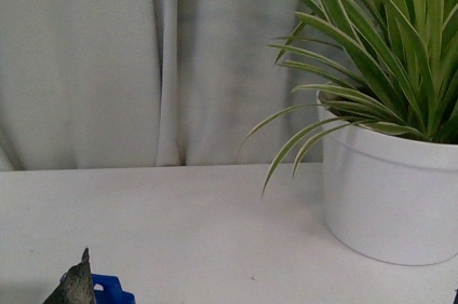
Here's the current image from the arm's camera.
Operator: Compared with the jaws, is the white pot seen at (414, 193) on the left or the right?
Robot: Right
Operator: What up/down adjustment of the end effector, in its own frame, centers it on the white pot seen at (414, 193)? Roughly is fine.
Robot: Down: 10 cm
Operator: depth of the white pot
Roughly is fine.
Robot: 34 cm
